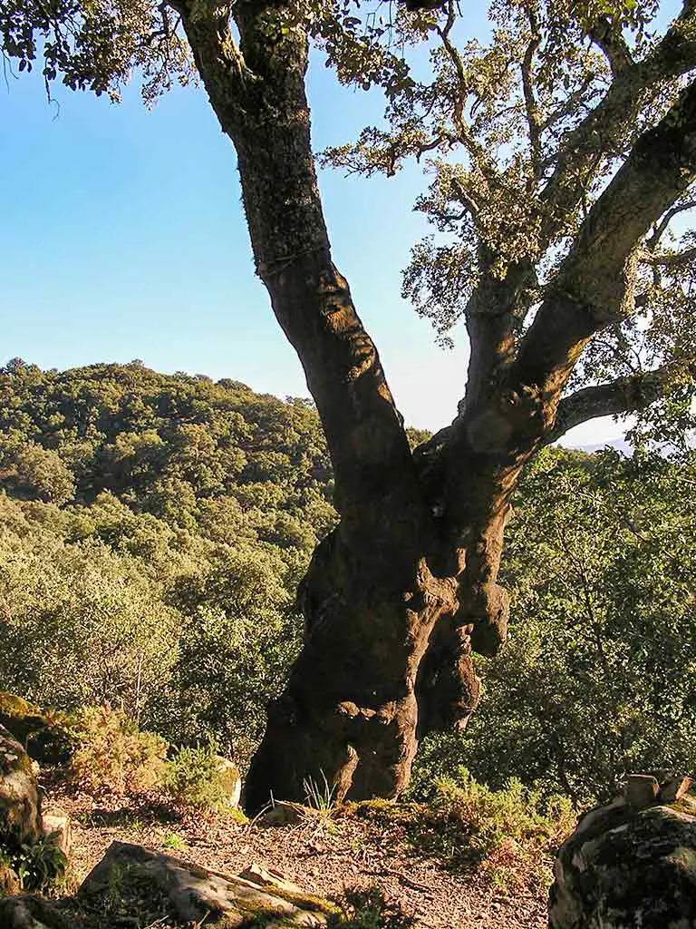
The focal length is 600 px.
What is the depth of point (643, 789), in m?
2.12
